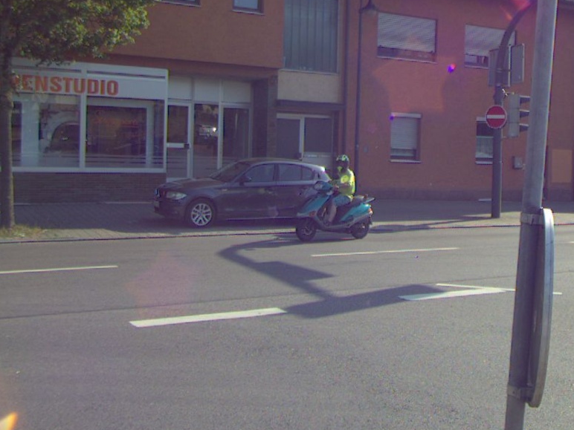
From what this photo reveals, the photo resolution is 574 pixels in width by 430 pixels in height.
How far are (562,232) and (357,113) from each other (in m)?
8.77

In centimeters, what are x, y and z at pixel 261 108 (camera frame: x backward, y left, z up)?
(-2112, 72, 297)

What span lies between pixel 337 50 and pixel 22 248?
12974 millimetres

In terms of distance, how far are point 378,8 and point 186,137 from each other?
7189mm

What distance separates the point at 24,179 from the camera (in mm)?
18261

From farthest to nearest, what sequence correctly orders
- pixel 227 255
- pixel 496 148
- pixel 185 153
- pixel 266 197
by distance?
1. pixel 496 148
2. pixel 185 153
3. pixel 266 197
4. pixel 227 255

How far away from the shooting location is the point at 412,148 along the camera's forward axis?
23.7 metres

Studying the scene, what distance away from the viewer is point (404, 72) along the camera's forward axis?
2303cm

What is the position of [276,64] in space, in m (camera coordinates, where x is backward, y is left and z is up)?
(-21.14, 0.28, 4.22)

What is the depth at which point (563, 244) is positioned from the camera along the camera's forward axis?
42.1 feet

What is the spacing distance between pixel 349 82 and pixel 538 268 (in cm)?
1321

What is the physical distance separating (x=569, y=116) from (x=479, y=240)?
51.0ft

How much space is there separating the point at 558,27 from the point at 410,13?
21.8ft

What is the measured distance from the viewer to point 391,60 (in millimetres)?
22762

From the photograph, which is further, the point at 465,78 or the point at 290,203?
the point at 465,78

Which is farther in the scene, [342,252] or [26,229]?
[26,229]

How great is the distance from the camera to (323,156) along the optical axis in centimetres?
2239

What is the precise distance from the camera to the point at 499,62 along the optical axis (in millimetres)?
19503

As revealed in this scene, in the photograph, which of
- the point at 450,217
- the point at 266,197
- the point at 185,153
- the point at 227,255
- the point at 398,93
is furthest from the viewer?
the point at 398,93

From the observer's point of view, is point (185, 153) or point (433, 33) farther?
point (433, 33)

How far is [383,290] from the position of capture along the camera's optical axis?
8.23 metres

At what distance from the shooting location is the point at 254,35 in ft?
66.6

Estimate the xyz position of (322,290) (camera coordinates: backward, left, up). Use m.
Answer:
(-8.07, -0.40, -0.78)
